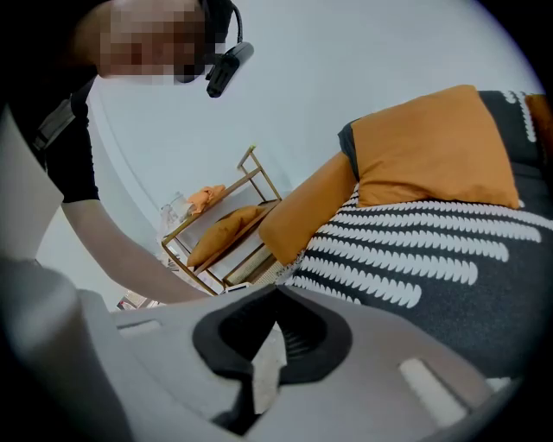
| point [182, 113] depth estimate | 673 mm |
| point [212, 199] compared to point [346, 262], nearer | point [346, 262] |
| deeper of point [238, 219] and point [321, 211] | point [238, 219] |
| which nearer point [329, 238] vs point [170, 126] | point [329, 238] |
| point [329, 238] to point [321, 211] straight line | 118 mm |
| est. distance point [182, 113] to point [170, 126] | 137 mm |
